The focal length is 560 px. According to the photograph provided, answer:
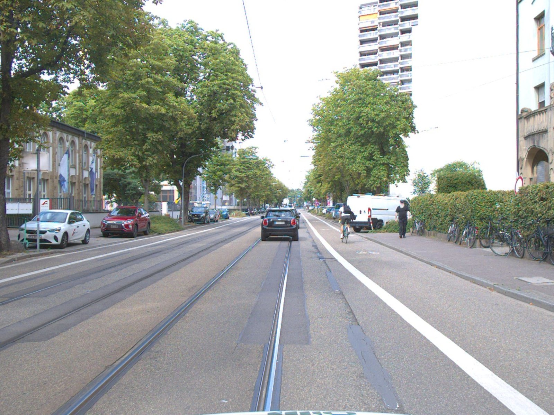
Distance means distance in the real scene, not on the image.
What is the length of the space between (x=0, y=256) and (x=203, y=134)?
2866 cm

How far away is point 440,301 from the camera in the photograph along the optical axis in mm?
9156

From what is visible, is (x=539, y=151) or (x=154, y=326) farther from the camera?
(x=539, y=151)

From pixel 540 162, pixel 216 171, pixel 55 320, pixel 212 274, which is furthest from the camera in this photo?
pixel 216 171

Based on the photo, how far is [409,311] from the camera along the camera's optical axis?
8.31 m

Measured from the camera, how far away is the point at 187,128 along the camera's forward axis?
4283cm

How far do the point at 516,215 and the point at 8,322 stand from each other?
1368cm

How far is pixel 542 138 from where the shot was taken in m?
23.4

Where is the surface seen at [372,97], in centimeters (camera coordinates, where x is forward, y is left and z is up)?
(4460, -764, 838)

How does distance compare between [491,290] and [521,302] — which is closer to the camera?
[521,302]

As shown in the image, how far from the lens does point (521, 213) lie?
15.8 m

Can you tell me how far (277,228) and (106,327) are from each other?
56.7 feet

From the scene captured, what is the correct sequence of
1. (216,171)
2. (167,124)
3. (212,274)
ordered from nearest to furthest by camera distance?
(212,274) → (167,124) → (216,171)

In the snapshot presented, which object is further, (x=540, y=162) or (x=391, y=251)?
(x=540, y=162)

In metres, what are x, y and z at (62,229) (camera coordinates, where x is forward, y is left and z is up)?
(22.09, 8.45, -0.82)

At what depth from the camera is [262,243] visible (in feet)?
76.7

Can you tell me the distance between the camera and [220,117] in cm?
4633

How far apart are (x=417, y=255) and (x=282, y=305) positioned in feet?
31.3

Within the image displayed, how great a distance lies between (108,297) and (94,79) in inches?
592

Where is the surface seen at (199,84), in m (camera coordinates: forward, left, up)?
(42.52, 5.89, 8.89)

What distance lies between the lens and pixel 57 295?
10000 mm

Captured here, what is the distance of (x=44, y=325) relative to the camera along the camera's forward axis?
24.5 ft

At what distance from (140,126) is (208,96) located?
11434 mm
